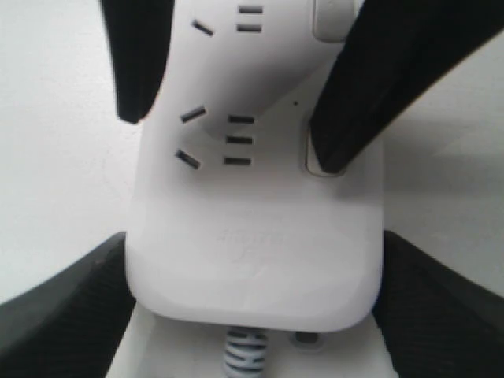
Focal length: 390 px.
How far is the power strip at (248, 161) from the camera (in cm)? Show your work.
Real size ~ 6.7 cm
Edge pixels: (140, 152), (381, 172)
Size in the image = sqrt((381 - 140)**2 + (172 - 152)**2) = 242 px
Distance from the camera = focal length * real size / size in the image = 390 * 6.7 / 242 = 10.8 cm
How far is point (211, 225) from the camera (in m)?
0.100
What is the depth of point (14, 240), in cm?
13.9
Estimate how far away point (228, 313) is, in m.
0.097
